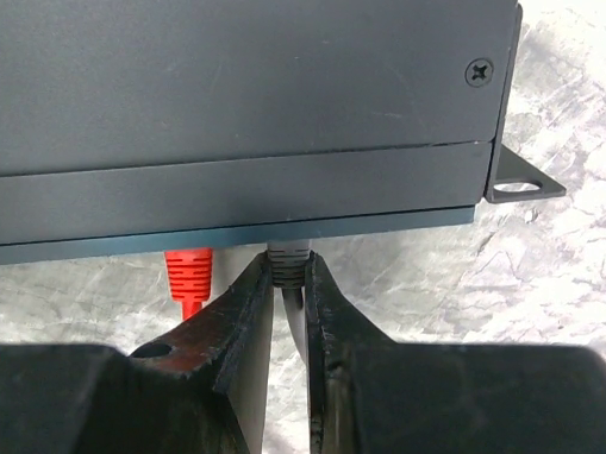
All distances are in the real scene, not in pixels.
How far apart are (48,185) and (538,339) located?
0.187m

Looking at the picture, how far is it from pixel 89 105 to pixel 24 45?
1.4cm

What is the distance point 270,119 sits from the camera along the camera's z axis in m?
0.088

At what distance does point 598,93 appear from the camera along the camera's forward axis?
0.140 metres

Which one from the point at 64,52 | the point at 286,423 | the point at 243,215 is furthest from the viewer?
the point at 286,423

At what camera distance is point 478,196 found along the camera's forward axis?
0.102 meters

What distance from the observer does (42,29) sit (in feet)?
0.249

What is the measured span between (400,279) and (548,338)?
0.249 feet

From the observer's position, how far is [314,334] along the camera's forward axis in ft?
0.277

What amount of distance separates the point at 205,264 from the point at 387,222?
5.3 cm

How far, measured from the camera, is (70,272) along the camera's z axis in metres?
0.151

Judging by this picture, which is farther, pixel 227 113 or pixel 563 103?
pixel 563 103

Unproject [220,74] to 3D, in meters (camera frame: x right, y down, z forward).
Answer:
(-0.015, -0.027, 0.083)

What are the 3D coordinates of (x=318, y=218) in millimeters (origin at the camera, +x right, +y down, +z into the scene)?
(3, -2, 101)

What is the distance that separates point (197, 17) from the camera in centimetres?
7.7

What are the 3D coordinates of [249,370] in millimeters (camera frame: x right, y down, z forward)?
(-11, 28, 93)

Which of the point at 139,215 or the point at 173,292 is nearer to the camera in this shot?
the point at 139,215

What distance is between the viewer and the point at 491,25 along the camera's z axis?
8.3 cm

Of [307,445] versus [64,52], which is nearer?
[64,52]

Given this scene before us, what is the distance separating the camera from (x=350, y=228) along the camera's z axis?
0.103 m

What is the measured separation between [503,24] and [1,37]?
8.7 centimetres

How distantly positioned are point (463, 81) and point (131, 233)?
7.3 centimetres

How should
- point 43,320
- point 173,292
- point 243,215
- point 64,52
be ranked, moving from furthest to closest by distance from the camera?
point 43,320
point 173,292
point 243,215
point 64,52
